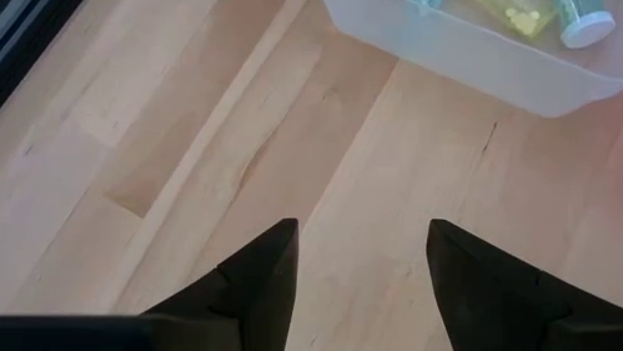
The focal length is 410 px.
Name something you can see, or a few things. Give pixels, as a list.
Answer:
- clear bin [497, 58]

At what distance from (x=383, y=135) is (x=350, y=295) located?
10.0 cm

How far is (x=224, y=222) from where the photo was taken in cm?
25.2

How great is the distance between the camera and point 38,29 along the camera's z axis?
29.7 cm

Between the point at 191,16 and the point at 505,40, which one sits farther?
the point at 191,16

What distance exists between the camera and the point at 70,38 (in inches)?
11.93

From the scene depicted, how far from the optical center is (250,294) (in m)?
0.070

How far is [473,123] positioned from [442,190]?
4.9 centimetres

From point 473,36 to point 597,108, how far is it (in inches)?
4.20

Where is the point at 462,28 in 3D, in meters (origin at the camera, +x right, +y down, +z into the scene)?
(0.077, -0.075, 0.202)

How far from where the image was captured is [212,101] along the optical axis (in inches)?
10.83

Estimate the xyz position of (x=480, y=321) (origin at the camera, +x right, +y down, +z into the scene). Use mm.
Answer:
(32, 28, 75)

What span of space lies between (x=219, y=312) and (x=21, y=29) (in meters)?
0.328

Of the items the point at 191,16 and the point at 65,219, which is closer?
the point at 65,219

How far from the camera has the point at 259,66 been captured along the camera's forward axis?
0.278 m

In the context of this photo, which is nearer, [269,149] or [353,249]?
[353,249]

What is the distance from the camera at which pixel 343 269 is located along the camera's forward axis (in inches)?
9.30

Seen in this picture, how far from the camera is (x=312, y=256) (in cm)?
24.0
